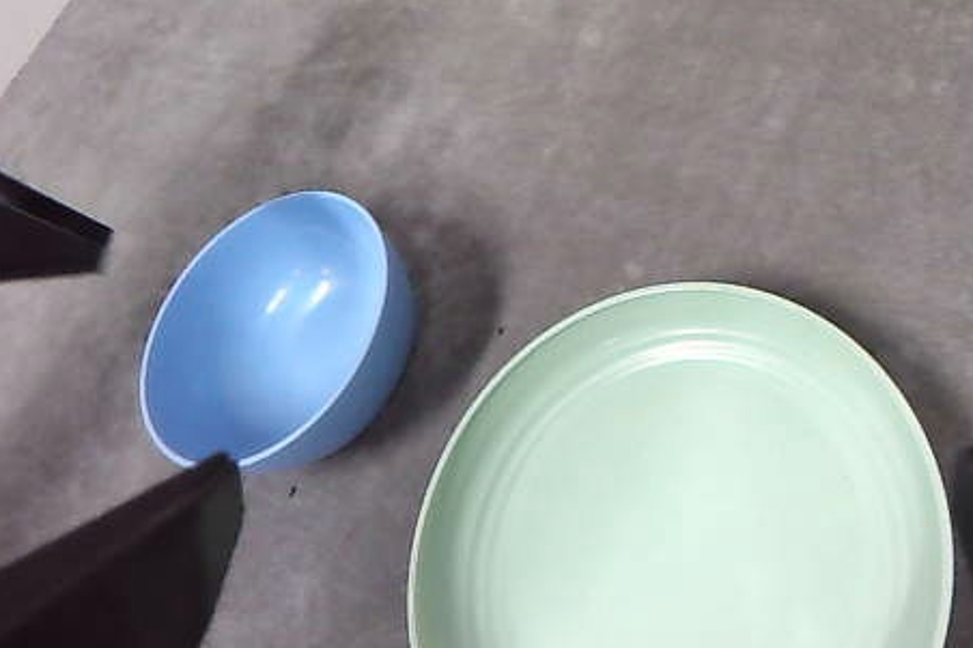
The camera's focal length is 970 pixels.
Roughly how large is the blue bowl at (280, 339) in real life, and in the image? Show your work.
Physical size ≈ 13.0 cm
Opposite edges: (166, 454), (383, 237)
Size in the image = √((383 − 166)² + (454 − 237)²) = 307 px
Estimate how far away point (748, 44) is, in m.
0.465
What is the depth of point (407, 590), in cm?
36.6
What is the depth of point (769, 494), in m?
0.354
